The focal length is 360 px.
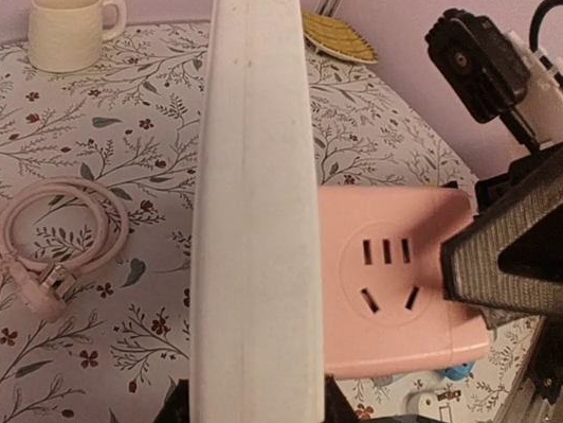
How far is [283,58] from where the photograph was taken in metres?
0.096

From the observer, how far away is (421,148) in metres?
0.557

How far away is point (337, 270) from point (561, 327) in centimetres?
50.5

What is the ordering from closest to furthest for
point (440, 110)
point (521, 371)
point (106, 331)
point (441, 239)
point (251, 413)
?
1. point (251, 413)
2. point (441, 239)
3. point (106, 331)
4. point (521, 371)
5. point (440, 110)

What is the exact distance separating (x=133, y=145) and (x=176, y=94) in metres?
0.106

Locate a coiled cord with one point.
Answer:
(58, 228)

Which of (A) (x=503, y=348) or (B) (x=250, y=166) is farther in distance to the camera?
(A) (x=503, y=348)

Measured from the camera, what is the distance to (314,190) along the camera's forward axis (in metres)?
0.085

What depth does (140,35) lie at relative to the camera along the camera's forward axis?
46.8cm

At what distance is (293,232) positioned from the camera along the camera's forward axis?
0.080 m

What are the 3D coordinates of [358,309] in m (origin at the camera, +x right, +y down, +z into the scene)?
(0.022, 0.027, 0.097)

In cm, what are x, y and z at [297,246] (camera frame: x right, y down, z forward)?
(0.4, 0.8, 7.9)

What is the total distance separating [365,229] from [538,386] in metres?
0.437

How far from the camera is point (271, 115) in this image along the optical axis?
0.293 ft

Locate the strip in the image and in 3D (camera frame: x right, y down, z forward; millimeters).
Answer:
(254, 175), at (-6, -8, 84)

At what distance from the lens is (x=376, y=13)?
2.239 feet

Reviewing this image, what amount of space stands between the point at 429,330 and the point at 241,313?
0.058 m

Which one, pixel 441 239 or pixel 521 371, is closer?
pixel 441 239

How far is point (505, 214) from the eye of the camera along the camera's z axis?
8.6cm
